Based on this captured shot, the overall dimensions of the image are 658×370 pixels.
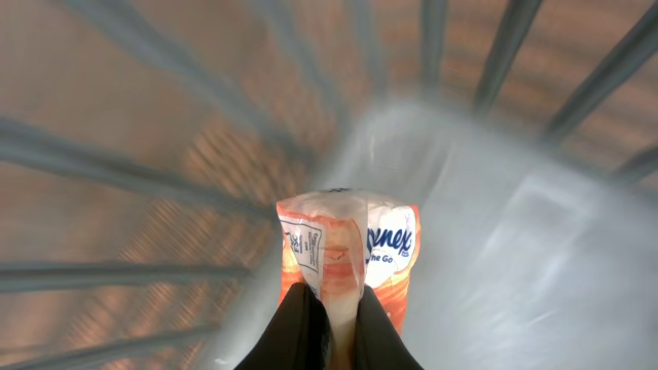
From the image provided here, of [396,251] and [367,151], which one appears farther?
[367,151]

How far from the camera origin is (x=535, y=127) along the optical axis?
16.2cm

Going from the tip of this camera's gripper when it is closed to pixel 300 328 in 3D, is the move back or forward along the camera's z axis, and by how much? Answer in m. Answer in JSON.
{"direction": "back", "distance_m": 0.026}

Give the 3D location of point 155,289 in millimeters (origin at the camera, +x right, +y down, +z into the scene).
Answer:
(-72, 43, 137)

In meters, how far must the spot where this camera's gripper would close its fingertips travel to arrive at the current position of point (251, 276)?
0.11

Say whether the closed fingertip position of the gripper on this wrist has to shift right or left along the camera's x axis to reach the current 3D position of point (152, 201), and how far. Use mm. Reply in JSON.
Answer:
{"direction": "left", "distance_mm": 60}

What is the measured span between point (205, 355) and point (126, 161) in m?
0.14

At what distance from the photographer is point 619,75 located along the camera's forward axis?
111 millimetres

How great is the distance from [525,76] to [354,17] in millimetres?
75

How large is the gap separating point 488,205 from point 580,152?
0.160 feet

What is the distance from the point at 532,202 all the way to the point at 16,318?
217mm

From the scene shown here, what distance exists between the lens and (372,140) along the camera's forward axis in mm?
204

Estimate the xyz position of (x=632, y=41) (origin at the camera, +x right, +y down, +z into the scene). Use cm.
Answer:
(9.1, -4.3, 9.9)

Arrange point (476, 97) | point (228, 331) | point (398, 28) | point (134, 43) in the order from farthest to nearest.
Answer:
point (228, 331) > point (476, 97) > point (398, 28) > point (134, 43)

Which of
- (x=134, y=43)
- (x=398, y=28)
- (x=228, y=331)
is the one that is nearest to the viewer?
(x=134, y=43)

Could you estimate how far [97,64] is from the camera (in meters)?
0.08

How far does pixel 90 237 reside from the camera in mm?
103

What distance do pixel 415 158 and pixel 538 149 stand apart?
6.3 centimetres

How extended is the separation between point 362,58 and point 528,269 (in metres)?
0.14

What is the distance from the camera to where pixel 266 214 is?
0.581ft

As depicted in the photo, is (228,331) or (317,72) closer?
(317,72)

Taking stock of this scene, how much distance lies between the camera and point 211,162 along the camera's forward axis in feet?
0.42

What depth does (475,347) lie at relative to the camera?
0.17m

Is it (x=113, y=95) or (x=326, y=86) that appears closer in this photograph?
(x=113, y=95)

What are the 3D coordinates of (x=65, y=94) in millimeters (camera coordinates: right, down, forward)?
(-63, -22, 78)

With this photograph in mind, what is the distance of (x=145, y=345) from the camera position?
0.486 feet

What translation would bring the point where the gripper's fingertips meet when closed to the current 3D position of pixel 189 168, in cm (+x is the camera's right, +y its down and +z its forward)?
(-5.0, -4.0, 2.6)
